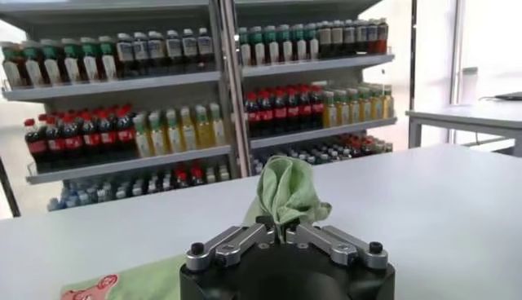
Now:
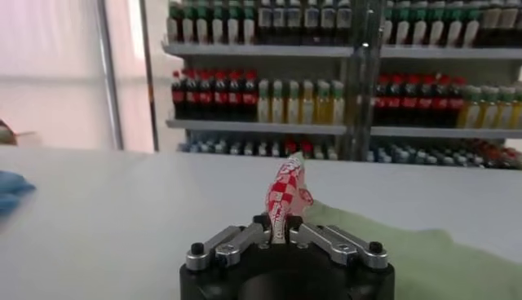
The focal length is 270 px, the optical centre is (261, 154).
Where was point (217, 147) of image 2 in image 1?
[99, 193]
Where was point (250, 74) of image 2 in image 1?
[123, 110]
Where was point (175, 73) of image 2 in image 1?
[29, 122]
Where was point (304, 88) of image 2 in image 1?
[181, 115]
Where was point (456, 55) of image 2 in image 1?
[308, 68]
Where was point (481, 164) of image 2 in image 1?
[349, 154]
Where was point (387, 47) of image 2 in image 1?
[250, 67]
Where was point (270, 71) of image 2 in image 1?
[148, 103]
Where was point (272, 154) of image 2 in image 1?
[163, 188]
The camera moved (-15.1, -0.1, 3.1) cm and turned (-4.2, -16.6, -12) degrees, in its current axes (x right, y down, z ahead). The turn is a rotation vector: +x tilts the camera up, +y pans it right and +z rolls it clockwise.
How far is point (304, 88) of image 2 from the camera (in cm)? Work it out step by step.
Same point in image 1: (181, 115)
Lens distortion: small
Corrected for the turn = (181, 115) rotated by (4.2, 16.6, 12) degrees = (272, 89)
Shift in x = 272 - 304 = -32 px
Pixels from centre = 272 - 261 = 11 px
Depth = (focal length · move right - pixels from centre · move ahead) / shift = (270 · (-15.1) - 11 · 3.1) / (-32) = (-4077 - 34.1) / (-32) = -4111.1 / (-32) = 128.5 cm
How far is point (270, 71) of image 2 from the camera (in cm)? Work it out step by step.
Same point in image 1: (148, 103)
Lens distortion: small
Corrected for the turn = (148, 103) rotated by (4.2, 16.6, 12) degrees = (244, 73)
Shift in x = 244 - 270 = -26 px
Pixels from centre = 244 - 261 = -17 px
Depth = (focal length · move right - pixels from centre · move ahead) / shift = (270 · (-15.1) - (-17) · 3.1) / (-26) = (-4077 - (-52.7)) / (-26) = -4024.3 / (-26) = 154.8 cm
